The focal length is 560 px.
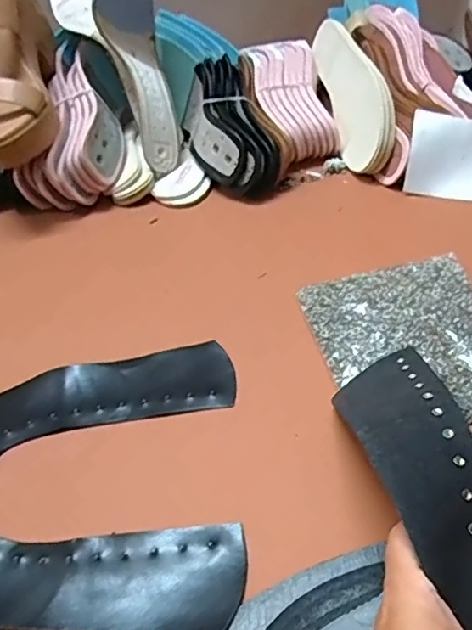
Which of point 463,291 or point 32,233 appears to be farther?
point 32,233

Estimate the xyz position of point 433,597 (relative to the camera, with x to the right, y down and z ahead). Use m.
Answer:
(0.084, 0.120, 0.218)

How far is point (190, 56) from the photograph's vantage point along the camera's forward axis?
2.258 ft

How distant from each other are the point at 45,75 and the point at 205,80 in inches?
6.98

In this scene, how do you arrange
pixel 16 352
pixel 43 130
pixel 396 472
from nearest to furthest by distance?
pixel 396 472 → pixel 16 352 → pixel 43 130

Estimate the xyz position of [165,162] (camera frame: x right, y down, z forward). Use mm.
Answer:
(-77, -164, 661)

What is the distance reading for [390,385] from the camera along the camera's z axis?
0.353 metres

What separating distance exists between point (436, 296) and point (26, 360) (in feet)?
1.158

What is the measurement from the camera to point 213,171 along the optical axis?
0.638 meters

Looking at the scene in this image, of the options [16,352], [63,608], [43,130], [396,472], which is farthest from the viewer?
[43,130]

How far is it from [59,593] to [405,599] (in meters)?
0.212

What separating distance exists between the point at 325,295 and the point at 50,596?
30.7 centimetres

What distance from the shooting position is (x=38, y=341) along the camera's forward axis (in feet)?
1.708

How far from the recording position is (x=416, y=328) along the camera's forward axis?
1.420ft

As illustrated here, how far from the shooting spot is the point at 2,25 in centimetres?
61.5

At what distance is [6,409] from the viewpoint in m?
0.452

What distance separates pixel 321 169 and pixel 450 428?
0.424 metres

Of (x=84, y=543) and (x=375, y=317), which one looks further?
(x=375, y=317)

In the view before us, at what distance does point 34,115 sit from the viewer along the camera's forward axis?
587 millimetres

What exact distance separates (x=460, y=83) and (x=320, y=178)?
0.179 m

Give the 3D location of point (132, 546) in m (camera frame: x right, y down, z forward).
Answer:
(-0.065, 0.145, 0.338)

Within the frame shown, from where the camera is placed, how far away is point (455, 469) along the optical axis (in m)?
0.273

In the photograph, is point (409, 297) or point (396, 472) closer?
point (396, 472)
